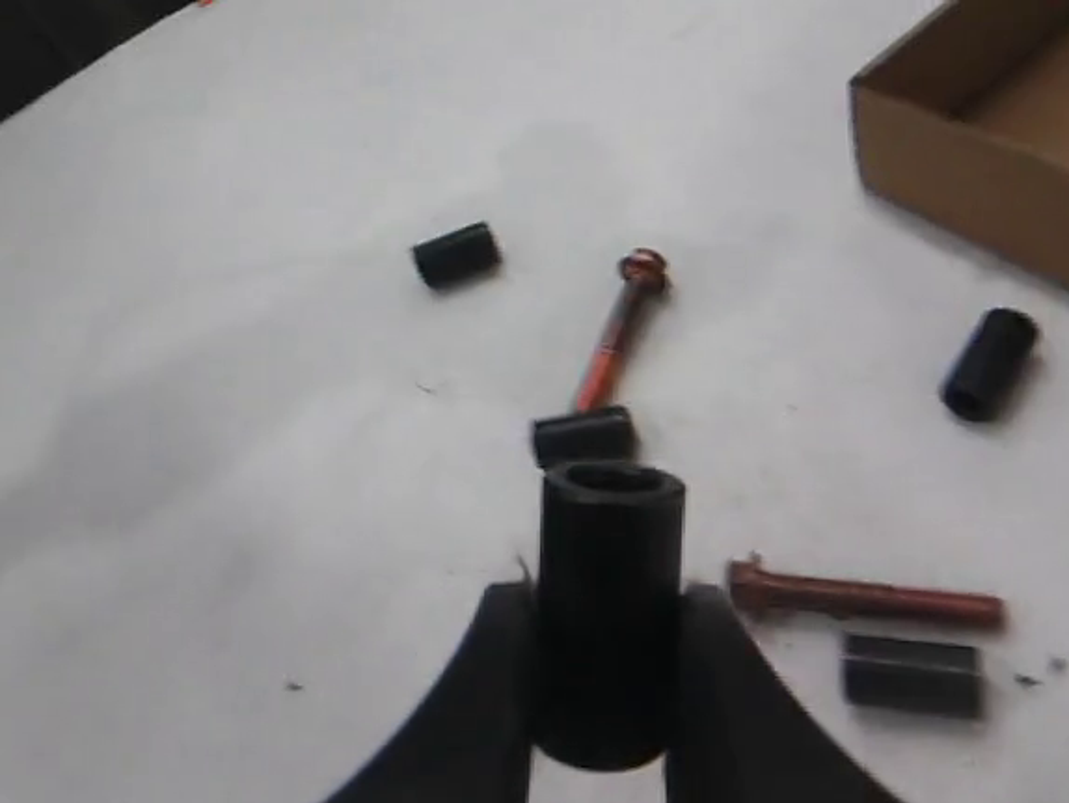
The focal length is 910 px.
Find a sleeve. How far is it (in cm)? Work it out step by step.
Location: (611, 559)
Edges: (600, 770), (614, 461)
Span in pixels = sqrt((614 - 600)^2 + (770 - 461)^2) = 309 px
Actual span ≈ 3.6 cm
Distance from the camera = focal length * actual span / span in pixels = 910 * 3.6 / 309 = 10.6 cm
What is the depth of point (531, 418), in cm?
32.5
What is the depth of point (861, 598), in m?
0.250
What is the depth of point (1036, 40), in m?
0.364
